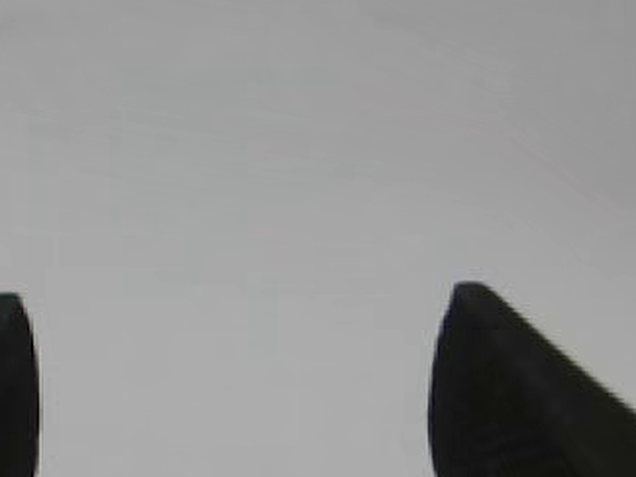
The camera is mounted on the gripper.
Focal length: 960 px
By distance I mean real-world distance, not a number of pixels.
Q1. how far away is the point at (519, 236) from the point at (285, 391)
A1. 12.2 cm

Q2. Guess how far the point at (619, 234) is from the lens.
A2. 41.1 cm

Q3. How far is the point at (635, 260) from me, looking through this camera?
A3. 40.5 cm

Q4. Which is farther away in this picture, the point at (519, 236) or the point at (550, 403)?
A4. the point at (519, 236)

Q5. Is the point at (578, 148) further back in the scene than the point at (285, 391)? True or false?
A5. true

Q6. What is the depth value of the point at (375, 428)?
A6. 34.5 cm

